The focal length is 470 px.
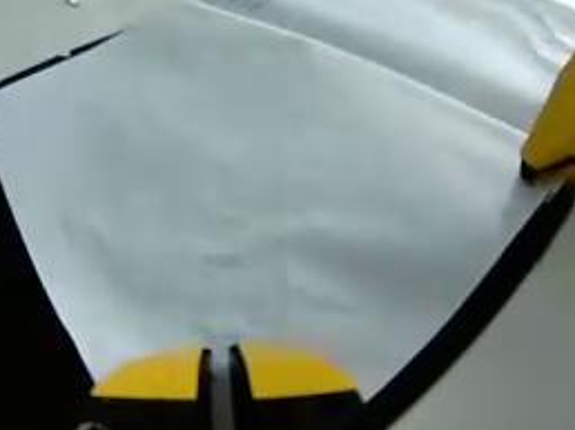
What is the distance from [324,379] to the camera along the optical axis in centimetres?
9.9

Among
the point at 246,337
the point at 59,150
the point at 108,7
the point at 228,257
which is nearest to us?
the point at 246,337

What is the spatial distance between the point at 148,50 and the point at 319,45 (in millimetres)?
113

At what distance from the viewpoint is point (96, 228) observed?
168 millimetres

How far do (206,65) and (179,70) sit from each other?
1.6 centimetres

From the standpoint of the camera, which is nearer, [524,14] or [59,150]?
[59,150]

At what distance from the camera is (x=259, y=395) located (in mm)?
92

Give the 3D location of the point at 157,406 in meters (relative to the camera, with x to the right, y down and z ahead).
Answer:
(-0.023, 0.038, 0.082)

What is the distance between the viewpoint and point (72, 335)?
134 mm

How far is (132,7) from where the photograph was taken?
0.374 metres

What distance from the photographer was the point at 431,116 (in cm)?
19.4

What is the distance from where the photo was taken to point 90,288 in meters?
0.147

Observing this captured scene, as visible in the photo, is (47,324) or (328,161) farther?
(328,161)

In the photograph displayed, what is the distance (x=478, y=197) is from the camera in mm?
160

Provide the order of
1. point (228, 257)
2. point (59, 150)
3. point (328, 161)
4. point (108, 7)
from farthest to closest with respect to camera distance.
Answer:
point (108, 7) > point (59, 150) > point (328, 161) > point (228, 257)

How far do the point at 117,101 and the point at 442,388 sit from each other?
0.691ft

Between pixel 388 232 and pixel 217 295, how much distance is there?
59 mm

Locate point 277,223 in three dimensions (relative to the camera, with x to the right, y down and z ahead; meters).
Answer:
(-0.003, 0.003, 0.162)

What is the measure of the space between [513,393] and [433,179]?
0.084 m

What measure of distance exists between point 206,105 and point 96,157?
2.31 inches

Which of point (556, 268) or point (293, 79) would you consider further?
point (293, 79)

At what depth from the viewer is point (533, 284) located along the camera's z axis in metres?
0.139

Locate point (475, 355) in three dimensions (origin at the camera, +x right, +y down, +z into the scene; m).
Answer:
(0.055, 0.042, 0.125)
